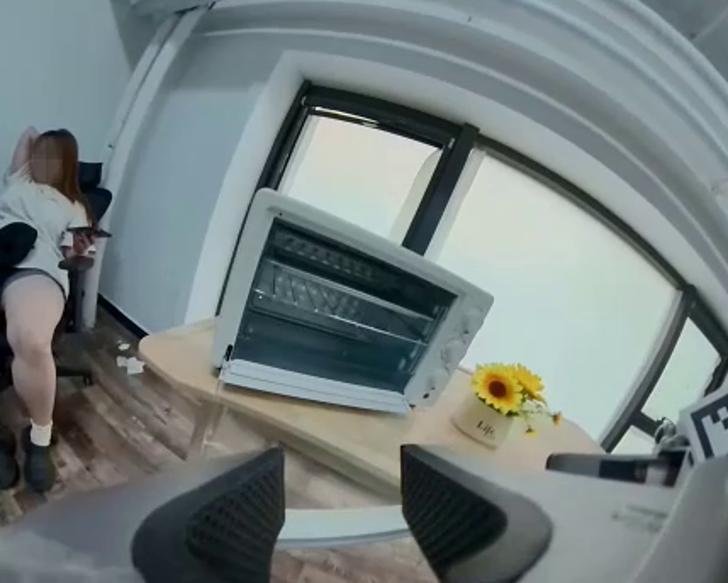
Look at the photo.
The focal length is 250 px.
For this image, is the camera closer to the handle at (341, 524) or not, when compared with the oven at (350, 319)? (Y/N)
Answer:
Y
